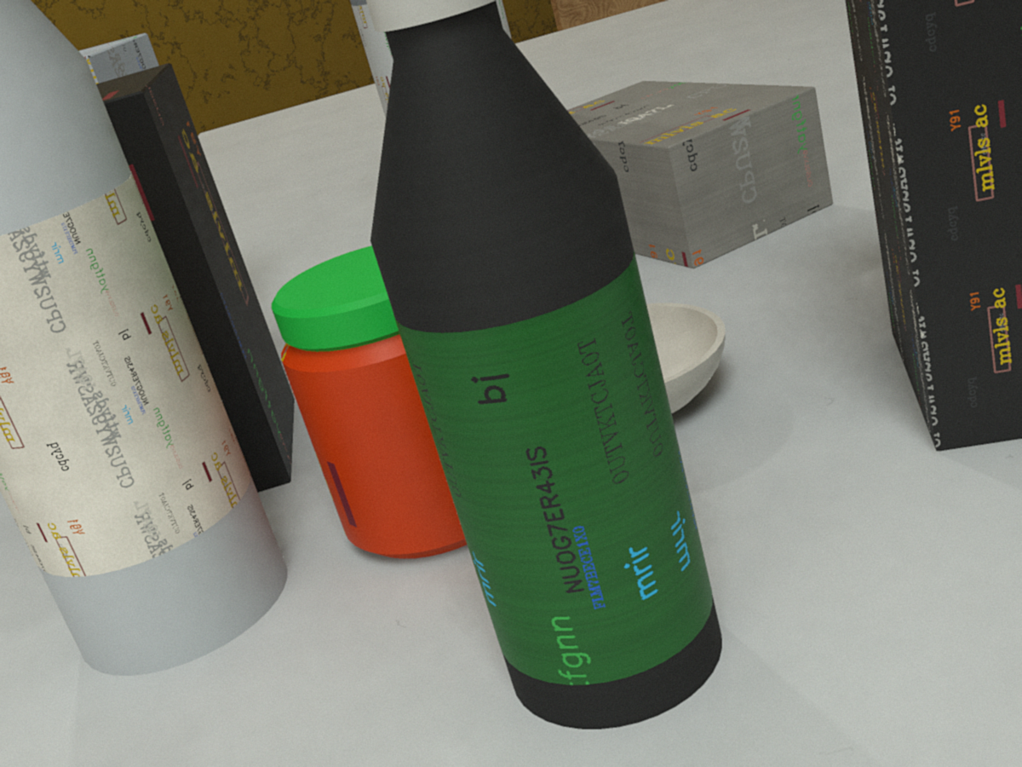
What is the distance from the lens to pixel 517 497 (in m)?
0.283

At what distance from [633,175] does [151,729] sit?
37.4 cm

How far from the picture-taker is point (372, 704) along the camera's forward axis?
344 millimetres

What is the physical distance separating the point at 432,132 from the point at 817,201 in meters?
0.415

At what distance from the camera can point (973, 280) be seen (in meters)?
0.362

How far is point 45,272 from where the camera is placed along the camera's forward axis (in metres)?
0.340

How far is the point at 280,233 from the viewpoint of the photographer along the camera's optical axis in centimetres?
90.8

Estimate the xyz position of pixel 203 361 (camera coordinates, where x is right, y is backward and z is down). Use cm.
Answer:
(-10.2, -39.3, -0.7)

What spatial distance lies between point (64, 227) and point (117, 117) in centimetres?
10.7

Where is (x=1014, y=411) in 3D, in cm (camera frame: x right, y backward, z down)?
(16.1, -37.8, 0.9)

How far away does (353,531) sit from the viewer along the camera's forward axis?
1.363ft

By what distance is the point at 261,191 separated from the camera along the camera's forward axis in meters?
1.075

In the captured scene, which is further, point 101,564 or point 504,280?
point 101,564

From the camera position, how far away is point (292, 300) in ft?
1.285

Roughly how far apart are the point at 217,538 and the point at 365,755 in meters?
0.099

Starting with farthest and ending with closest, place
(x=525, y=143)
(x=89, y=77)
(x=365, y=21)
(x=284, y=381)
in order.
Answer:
(x=365, y=21)
(x=284, y=381)
(x=89, y=77)
(x=525, y=143)

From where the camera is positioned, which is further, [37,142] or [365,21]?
[365,21]

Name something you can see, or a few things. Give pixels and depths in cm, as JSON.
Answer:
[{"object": "bottle", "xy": [538, 373], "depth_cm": 26.8}]
